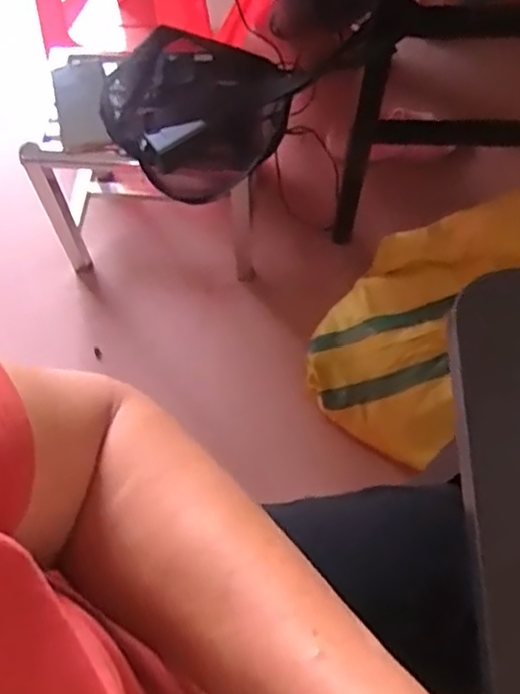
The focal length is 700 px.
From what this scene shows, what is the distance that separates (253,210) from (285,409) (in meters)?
0.377

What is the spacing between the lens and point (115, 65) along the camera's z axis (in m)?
0.957

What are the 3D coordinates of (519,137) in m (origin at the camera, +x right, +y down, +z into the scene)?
(0.367, -0.297, 0.967)

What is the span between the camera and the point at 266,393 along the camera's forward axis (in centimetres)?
118.9

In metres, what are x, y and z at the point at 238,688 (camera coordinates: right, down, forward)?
(-0.009, 0.132, 0.288)

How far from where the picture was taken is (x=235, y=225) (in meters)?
1.233

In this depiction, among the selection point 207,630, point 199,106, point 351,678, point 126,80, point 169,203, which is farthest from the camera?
point 169,203

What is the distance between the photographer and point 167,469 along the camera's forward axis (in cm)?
32.4

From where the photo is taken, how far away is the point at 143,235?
1233 millimetres

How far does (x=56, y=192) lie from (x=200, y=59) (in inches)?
15.47

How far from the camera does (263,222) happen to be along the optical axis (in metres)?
1.269

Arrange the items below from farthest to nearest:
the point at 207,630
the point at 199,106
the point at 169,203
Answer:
the point at 169,203, the point at 199,106, the point at 207,630

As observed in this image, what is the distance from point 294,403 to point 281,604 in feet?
2.935

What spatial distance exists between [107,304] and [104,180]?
221 mm

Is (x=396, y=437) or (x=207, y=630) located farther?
(x=396, y=437)

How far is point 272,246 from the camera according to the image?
1249 millimetres

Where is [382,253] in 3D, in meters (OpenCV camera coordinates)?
(0.197, -0.153, 1.123)

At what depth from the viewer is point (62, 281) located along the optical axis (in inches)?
47.91

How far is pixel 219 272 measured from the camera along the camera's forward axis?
4.144 ft

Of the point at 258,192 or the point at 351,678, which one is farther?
the point at 258,192

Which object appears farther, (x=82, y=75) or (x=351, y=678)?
(x=82, y=75)

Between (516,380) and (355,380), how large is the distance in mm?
753

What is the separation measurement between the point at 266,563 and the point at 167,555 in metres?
0.043
